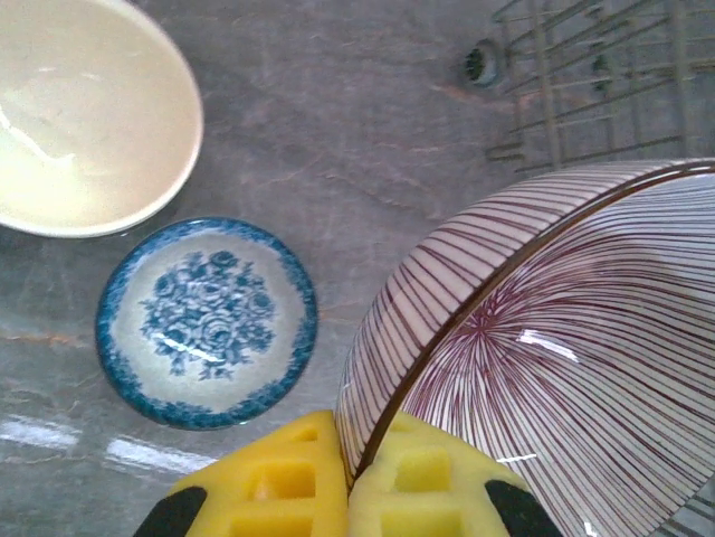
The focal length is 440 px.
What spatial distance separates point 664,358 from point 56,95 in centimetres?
29.3

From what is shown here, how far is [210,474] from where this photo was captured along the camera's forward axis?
66 millimetres

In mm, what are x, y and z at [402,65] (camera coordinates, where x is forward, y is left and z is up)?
(339, -39, 158)

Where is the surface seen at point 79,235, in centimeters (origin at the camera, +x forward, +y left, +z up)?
(18.9, 11.8, 1.5)

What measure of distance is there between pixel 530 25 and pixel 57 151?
15.07 inches

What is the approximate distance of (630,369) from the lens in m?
0.13

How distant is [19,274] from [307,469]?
259 millimetres

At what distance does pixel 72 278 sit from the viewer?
0.26 metres

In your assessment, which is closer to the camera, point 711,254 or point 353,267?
point 711,254

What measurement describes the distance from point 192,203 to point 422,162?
0.18m

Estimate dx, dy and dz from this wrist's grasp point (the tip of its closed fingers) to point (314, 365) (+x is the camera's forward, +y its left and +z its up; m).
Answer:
(0.227, 0.028, -0.035)

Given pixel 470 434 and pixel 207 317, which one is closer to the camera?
pixel 470 434

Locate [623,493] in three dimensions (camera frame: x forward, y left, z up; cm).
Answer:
(12.9, -8.1, -6.7)

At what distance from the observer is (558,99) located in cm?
40.1

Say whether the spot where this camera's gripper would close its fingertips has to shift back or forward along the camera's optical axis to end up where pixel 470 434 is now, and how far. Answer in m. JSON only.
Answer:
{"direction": "forward", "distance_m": 0.043}

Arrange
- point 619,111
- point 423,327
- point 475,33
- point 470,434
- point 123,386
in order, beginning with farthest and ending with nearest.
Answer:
point 619,111 → point 475,33 → point 123,386 → point 470,434 → point 423,327

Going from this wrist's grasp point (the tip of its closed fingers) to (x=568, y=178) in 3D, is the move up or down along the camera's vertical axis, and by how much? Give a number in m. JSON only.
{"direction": "up", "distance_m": 0.050}

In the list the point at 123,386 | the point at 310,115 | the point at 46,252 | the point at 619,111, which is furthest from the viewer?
the point at 619,111

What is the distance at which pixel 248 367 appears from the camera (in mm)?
279

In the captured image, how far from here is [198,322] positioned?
0.917ft

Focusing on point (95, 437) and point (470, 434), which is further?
point (95, 437)

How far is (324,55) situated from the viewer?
0.31 meters

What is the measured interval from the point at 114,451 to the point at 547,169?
16.00 inches

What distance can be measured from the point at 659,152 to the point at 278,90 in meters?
0.41

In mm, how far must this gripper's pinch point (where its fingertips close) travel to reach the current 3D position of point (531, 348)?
73

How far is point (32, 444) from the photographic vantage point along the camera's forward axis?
255mm

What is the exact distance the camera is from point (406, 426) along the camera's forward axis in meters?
0.08
